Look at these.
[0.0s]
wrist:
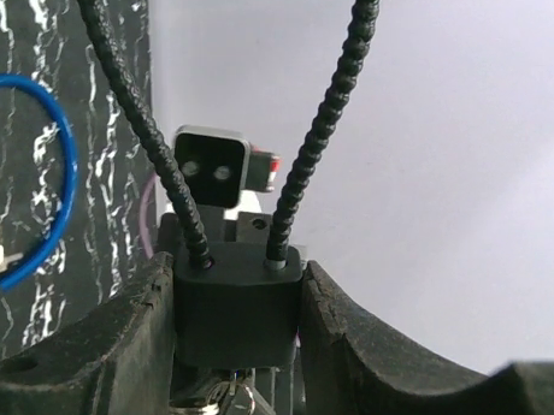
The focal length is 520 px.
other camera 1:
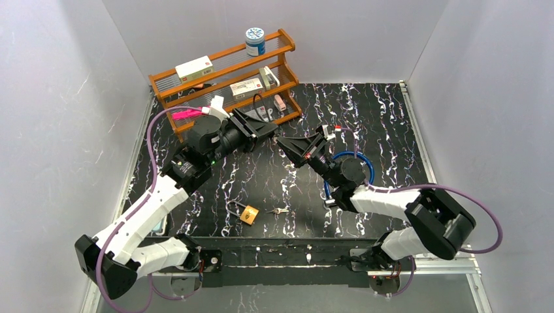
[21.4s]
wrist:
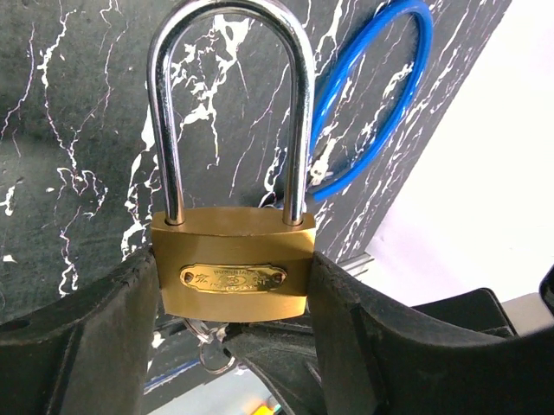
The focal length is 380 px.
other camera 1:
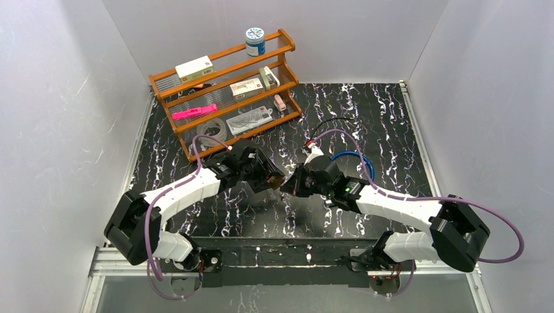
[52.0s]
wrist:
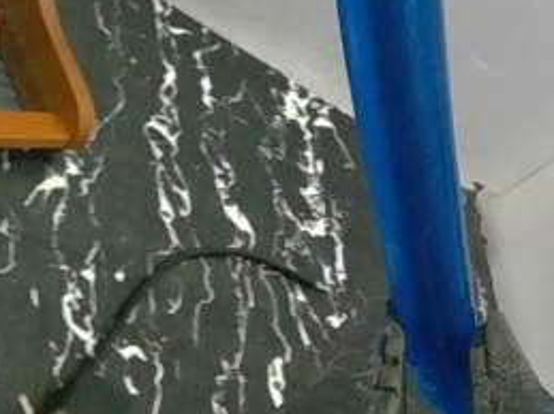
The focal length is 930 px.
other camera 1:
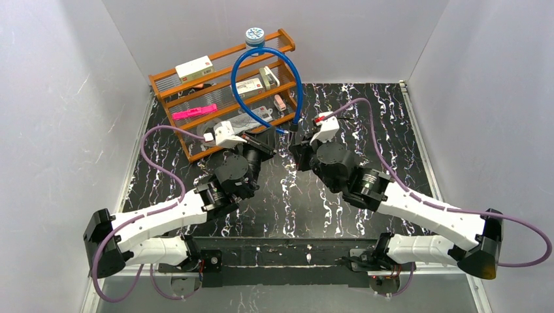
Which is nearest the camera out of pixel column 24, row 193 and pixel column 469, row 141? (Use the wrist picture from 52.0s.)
pixel column 24, row 193
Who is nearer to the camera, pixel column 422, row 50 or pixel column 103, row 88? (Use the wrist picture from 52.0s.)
pixel column 422, row 50
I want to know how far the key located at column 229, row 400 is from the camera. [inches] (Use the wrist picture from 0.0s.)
7
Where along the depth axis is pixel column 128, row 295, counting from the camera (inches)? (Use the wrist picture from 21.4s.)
4
